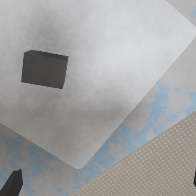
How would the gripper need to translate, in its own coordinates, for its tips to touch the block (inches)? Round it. 2 to the left, 1 up, 7 forward
